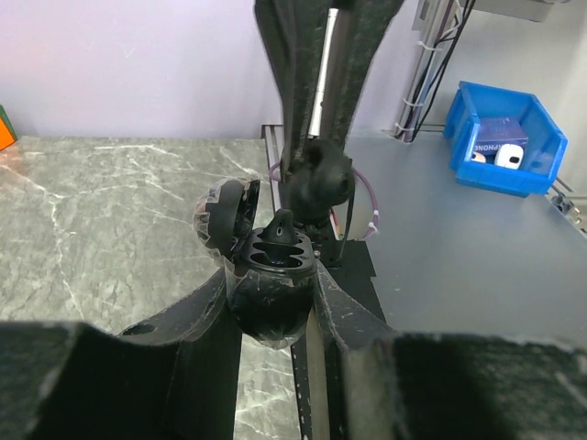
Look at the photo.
Which one is farther, camera-wise: the surface at 225,307 or the surface at 34,253? surface at 34,253
Looking at this photo, what's the depth of the surface at 461,203 in mm? Leave out the unit. 613
Which is the more distant of the surface at 438,192 and the surface at 414,269? surface at 438,192
Estimate depth: the surface at 49,27. Report lengths in mm. Leave out the unit. 581
